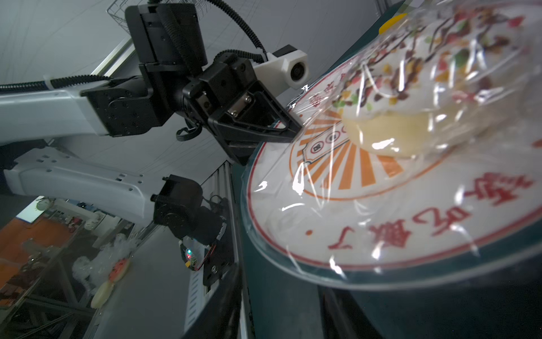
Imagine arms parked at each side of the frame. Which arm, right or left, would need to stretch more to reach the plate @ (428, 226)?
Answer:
left
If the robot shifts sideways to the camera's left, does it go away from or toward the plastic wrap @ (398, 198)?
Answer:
away from
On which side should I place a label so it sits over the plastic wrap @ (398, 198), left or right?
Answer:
right
